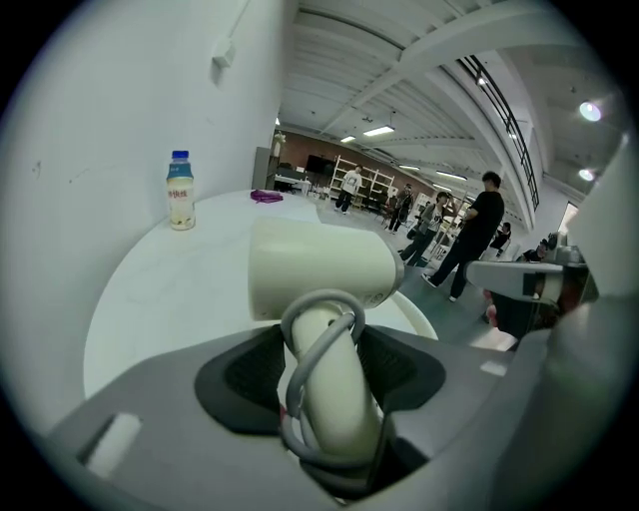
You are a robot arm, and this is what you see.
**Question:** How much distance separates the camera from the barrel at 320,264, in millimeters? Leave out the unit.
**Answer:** 80

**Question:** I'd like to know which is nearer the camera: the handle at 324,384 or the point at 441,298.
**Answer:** handle at 324,384

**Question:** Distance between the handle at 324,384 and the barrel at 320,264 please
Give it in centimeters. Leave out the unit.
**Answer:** 5.9

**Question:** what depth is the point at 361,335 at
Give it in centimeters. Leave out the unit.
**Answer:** 8.4

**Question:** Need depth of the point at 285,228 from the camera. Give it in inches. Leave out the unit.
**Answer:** 3.3

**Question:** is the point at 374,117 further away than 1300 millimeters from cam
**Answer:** yes

